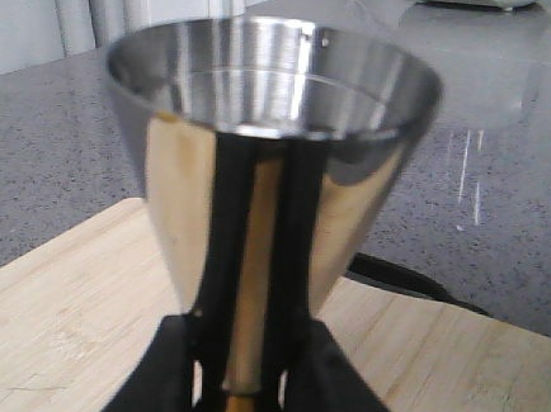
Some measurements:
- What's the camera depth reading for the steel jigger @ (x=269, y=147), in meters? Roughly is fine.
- 0.07 m
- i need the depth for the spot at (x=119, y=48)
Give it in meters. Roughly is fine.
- 0.09 m
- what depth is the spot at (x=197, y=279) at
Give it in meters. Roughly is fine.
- 0.08 m
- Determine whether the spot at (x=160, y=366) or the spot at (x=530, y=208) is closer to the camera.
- The spot at (x=160, y=366)
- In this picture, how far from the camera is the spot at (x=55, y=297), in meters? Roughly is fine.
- 0.26 m
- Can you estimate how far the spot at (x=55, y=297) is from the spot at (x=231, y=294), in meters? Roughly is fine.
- 0.20 m
